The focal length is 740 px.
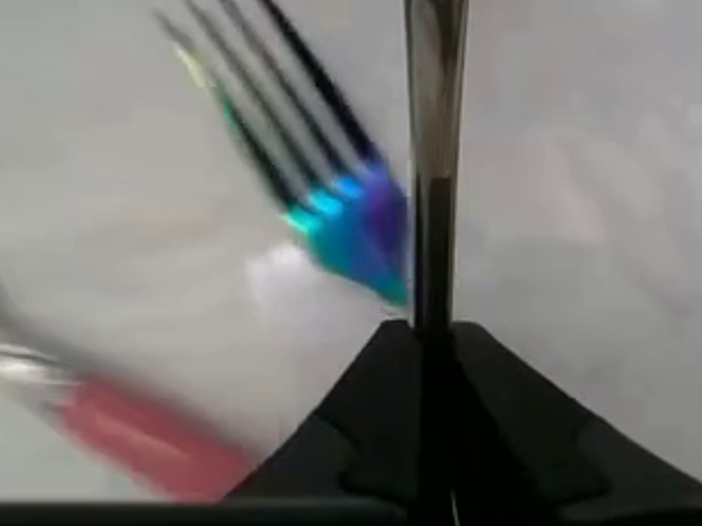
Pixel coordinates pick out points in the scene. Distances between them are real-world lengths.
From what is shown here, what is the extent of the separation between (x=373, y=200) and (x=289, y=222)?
0.018 m

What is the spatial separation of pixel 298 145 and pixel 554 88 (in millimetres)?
53

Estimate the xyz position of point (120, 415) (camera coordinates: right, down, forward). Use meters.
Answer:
(-0.048, 0.032, 0.157)

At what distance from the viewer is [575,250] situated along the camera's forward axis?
138 millimetres

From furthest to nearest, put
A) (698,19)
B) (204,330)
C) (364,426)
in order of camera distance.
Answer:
(204,330), (698,19), (364,426)

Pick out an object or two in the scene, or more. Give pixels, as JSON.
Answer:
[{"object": "glossy dark metal fork handle", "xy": [424, 19]}]

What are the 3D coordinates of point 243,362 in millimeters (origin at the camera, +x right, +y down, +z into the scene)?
(-23, 21, 158)

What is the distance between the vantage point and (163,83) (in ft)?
0.552

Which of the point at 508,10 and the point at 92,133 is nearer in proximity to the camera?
the point at 508,10

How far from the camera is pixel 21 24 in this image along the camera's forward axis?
181mm

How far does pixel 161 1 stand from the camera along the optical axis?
0.559ft

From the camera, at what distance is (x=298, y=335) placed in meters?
0.155

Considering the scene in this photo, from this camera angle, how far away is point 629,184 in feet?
0.447

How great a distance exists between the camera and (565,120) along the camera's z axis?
14.0 centimetres

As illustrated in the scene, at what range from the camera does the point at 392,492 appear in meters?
0.062

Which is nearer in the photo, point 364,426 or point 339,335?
point 364,426

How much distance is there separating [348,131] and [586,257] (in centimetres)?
5.3

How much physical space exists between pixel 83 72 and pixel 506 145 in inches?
3.98
